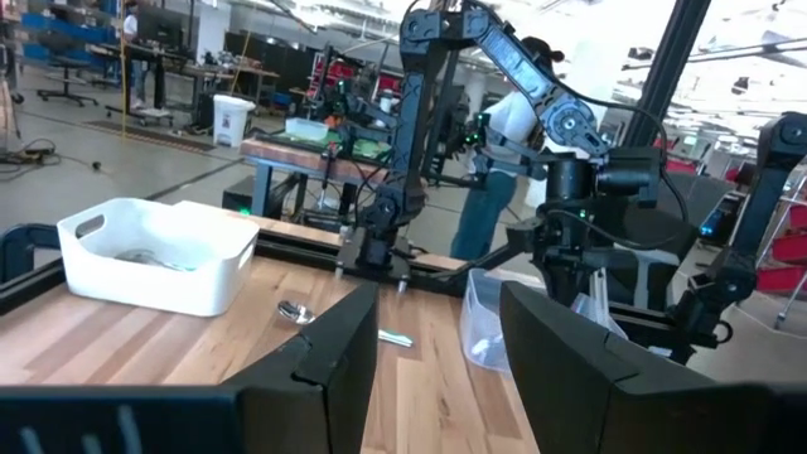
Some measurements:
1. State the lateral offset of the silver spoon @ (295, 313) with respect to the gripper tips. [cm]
15.0 centimeters left
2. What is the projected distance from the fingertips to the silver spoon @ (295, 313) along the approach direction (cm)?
about 35.0 centimeters
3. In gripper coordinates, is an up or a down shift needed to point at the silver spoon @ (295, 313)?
down
